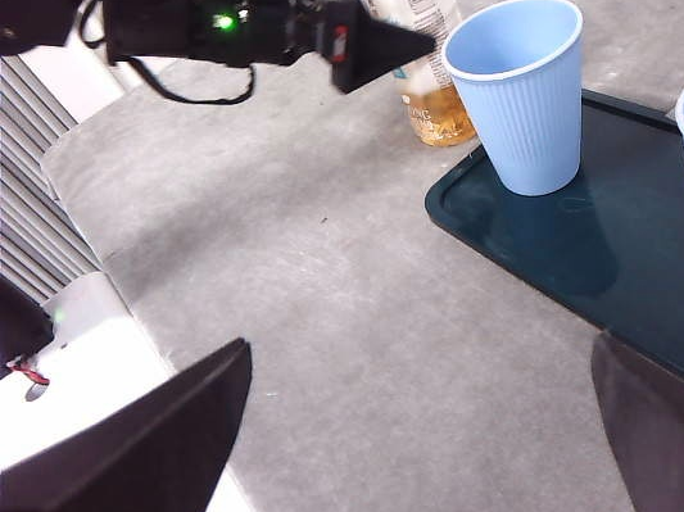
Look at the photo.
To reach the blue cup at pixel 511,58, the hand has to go right.
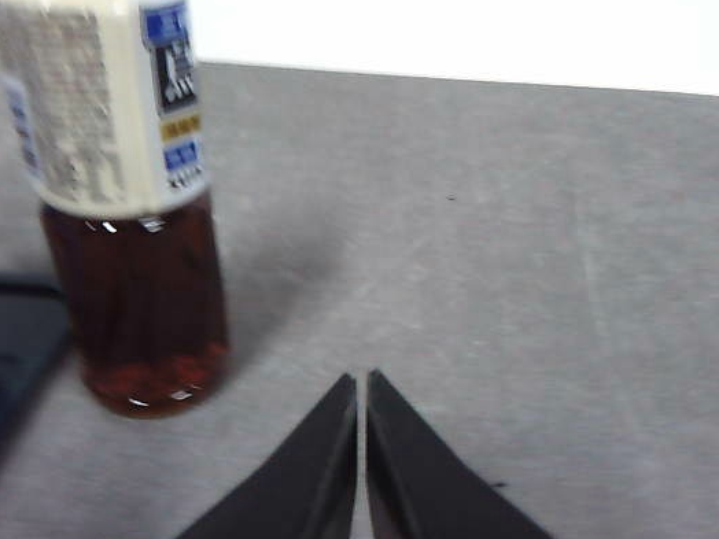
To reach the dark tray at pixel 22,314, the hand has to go left.
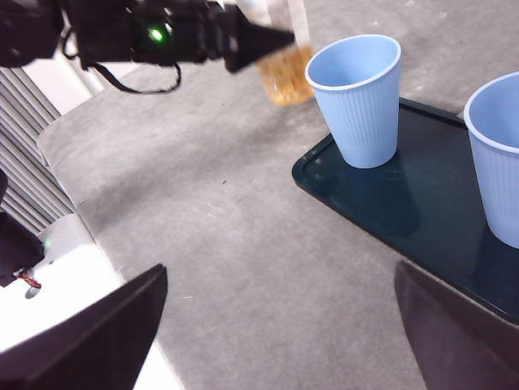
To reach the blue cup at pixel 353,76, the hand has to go right.
